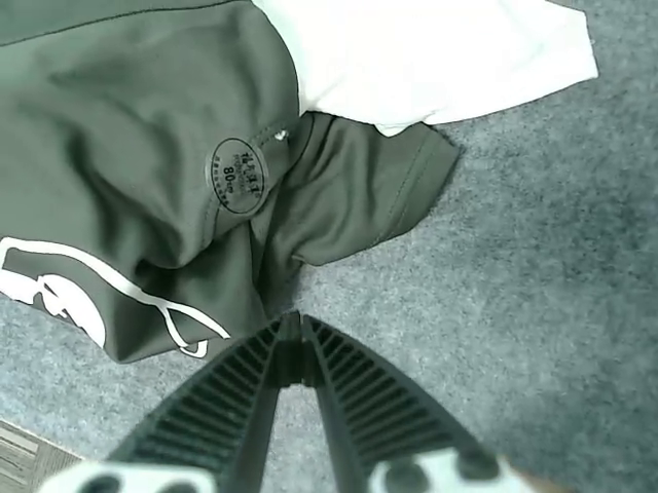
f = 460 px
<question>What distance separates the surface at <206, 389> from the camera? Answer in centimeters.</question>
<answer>10.1</answer>
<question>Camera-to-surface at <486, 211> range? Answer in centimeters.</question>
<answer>23.0</answer>
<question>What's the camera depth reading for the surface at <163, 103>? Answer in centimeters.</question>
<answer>18.6</answer>
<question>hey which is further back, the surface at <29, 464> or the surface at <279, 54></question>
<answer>surface at <29, 464></answer>
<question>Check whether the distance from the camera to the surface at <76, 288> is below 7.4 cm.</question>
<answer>no</answer>
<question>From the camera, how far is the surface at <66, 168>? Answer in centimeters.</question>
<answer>18.0</answer>
